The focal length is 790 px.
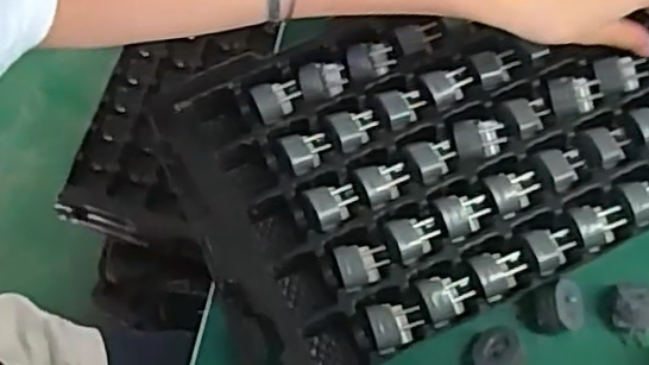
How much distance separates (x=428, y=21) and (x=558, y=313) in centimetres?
19.2

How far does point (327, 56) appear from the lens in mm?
490

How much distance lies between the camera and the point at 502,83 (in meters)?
0.49

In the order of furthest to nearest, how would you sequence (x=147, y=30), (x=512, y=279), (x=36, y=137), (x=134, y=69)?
(x=36, y=137) → (x=134, y=69) → (x=512, y=279) → (x=147, y=30)

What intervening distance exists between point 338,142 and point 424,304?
0.11 meters

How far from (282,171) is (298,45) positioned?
0.08 metres

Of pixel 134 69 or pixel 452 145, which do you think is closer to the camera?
pixel 452 145

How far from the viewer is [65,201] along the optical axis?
2.446ft

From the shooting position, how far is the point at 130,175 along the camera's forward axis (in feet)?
2.55

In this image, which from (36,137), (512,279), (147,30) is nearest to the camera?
(147,30)

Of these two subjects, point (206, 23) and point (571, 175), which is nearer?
point (206, 23)

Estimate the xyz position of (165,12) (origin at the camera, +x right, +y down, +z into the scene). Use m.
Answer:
(-0.080, -0.086, 0.397)

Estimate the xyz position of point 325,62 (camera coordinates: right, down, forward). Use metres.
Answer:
(0.000, -0.075, 0.490)

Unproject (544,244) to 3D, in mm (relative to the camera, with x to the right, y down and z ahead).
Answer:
(124, 35, 452)

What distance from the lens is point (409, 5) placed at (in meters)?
0.42

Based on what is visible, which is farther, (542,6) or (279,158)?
(279,158)

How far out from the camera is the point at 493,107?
47.7 centimetres

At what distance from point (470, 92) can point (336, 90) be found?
8.1 cm

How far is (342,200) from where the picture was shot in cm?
45.8

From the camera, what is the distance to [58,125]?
4.446 feet

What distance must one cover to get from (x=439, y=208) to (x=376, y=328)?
0.08m

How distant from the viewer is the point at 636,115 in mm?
480

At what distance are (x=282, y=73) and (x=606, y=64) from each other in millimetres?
198
